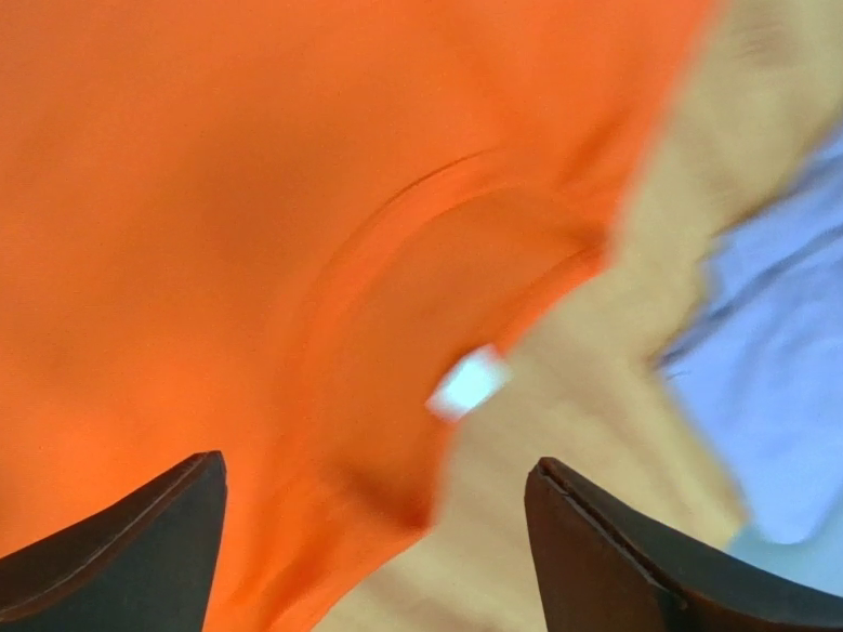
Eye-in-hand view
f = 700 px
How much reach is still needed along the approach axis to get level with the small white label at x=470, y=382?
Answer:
That'd be 11.3 centimeters.
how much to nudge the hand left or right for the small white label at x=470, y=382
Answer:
Close to 4.1 centimeters to the right.
